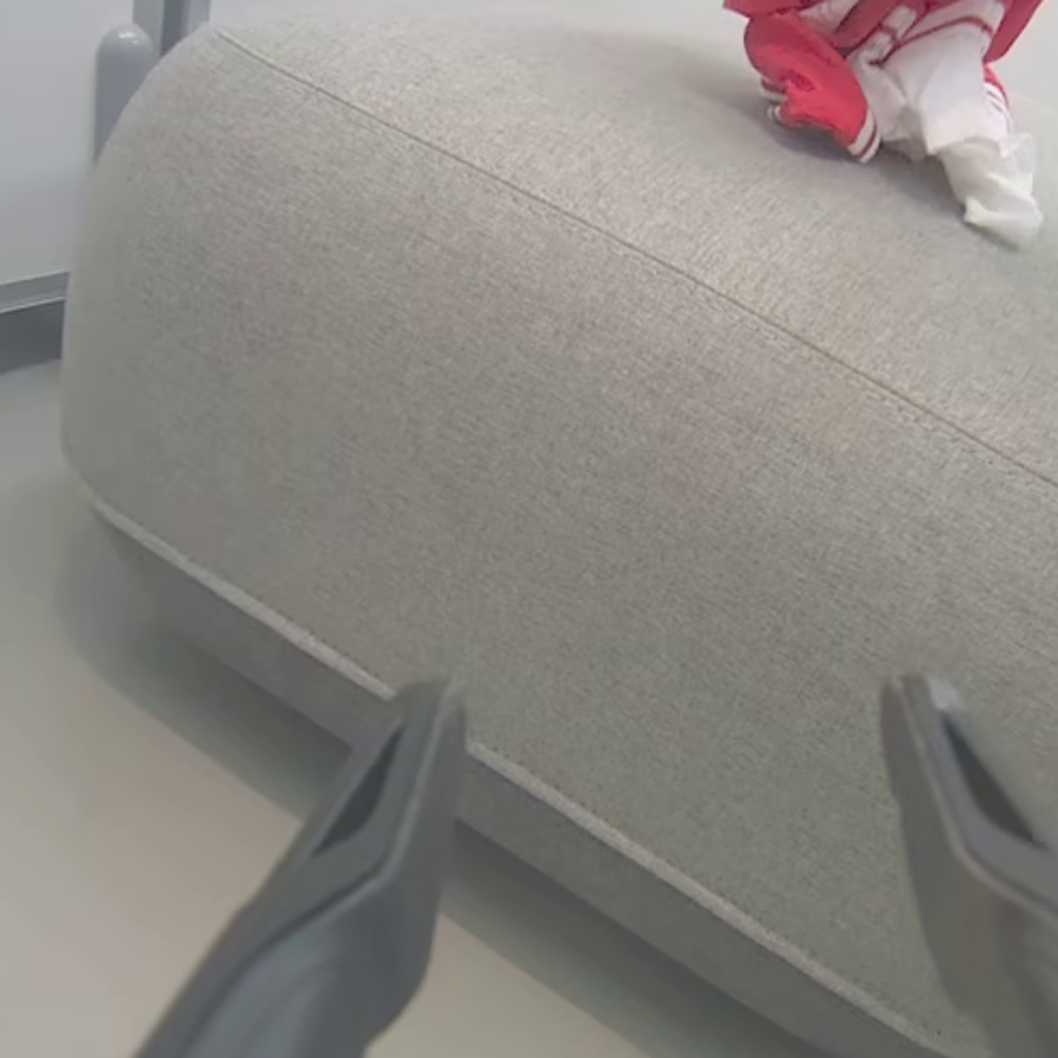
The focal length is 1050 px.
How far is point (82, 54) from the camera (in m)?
0.612
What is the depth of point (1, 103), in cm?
58.3
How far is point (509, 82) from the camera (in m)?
0.389
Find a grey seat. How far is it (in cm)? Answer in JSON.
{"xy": [712, 413], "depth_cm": 33.8}
